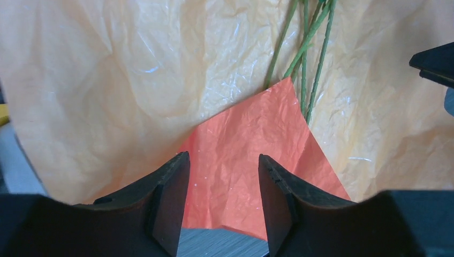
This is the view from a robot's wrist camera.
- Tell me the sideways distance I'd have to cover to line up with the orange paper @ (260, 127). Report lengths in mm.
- 40 mm right
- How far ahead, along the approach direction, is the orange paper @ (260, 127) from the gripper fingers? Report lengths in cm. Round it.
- 8 cm
